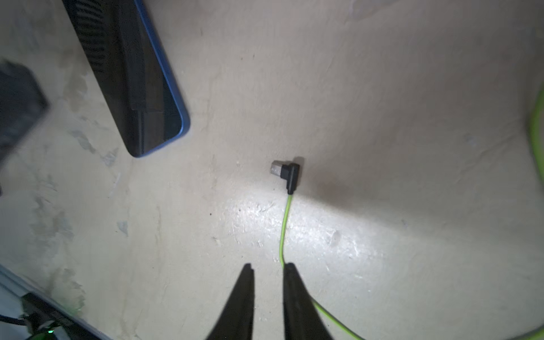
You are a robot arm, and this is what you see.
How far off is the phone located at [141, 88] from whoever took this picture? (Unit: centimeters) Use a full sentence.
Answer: The z-distance from the camera to the phone located at [141, 88] is 16.0 cm.
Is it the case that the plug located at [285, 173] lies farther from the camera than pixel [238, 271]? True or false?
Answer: False
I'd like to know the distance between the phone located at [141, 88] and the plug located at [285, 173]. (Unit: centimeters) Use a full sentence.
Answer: From the phone located at [141, 88] to the plug located at [285, 173] it is 13.8 cm.
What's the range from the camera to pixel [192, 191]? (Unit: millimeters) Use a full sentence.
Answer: The distance between the lens and pixel [192, 191] is 170 mm.
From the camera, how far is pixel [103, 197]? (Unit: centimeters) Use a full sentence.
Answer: From the lens, pixel [103, 197] is about 21.3 cm away.
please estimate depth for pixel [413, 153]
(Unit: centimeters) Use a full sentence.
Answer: The camera is separated from pixel [413, 153] by 11.1 cm.
